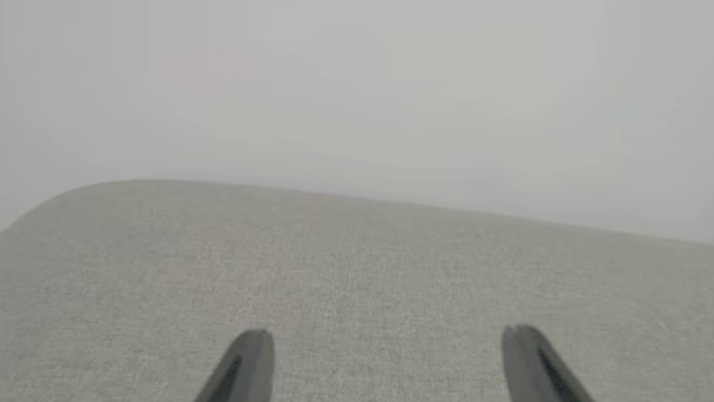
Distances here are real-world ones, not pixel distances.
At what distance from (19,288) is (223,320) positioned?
0.127 metres

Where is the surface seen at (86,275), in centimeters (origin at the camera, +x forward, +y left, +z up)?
(35.6, 16.5, -4.5)

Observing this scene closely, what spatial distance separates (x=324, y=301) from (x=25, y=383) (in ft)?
0.507

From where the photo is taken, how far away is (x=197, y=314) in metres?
0.323

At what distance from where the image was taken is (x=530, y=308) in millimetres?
329

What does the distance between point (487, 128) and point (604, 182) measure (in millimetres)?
151

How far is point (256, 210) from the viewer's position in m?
0.433

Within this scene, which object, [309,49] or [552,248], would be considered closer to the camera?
[552,248]

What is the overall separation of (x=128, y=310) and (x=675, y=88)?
566 millimetres

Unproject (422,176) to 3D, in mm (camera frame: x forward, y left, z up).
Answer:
(665, -73, 28)

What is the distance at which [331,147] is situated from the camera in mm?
659

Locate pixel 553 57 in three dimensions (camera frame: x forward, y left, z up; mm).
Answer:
(595, -200, 148)

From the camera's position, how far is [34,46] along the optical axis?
63.5cm

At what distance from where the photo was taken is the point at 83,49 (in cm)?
63.4

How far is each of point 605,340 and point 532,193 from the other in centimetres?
37.3

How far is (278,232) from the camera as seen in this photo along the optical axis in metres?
0.407

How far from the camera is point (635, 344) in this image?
0.302 m

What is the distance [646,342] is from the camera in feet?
0.997

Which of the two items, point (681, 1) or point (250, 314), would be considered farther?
point (681, 1)

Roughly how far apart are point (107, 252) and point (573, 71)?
0.475 metres

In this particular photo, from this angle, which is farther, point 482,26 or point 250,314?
point 482,26
